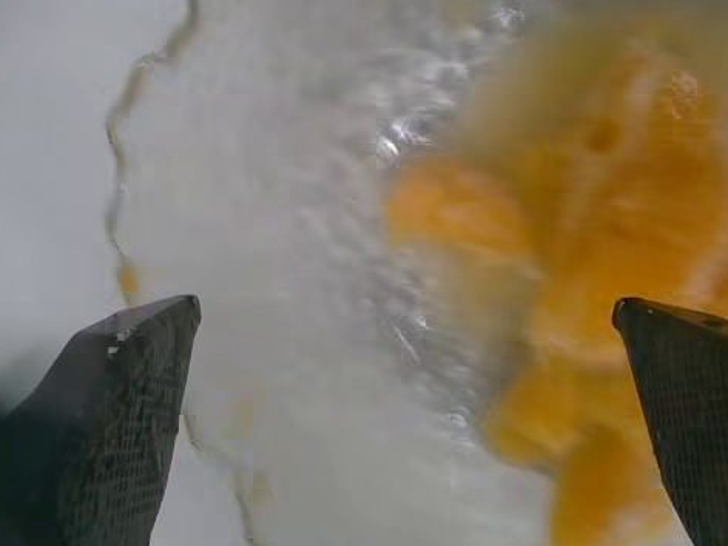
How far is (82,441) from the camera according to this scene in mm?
60

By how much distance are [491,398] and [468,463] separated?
0.021 m

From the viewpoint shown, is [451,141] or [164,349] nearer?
[164,349]

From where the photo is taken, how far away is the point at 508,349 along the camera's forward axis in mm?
153

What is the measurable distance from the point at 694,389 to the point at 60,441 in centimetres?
7.8

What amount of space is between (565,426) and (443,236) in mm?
53

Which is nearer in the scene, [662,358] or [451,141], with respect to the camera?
[662,358]

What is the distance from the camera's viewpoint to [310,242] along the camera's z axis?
18.2 centimetres

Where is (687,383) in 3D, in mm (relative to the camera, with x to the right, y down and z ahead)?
(44, 15, 84)

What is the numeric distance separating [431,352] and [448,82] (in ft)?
0.229

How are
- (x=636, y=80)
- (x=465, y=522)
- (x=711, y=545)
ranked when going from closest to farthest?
1. (x=711, y=545)
2. (x=636, y=80)
3. (x=465, y=522)

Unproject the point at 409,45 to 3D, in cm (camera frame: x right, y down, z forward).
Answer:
(1.2, -6.0, 15.9)

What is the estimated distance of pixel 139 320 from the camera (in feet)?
0.270

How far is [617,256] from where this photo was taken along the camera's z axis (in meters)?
0.129

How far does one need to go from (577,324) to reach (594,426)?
0.075 feet

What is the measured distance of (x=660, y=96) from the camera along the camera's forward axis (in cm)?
12.7

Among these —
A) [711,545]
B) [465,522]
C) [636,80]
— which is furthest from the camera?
[465,522]

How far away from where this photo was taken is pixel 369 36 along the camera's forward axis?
0.165 meters

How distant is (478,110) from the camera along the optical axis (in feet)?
0.477

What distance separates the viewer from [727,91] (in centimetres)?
12.4

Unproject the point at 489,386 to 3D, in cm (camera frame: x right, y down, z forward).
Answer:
(3.2, 2.9, 15.6)

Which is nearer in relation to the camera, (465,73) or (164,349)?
(164,349)

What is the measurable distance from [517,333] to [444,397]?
28 millimetres
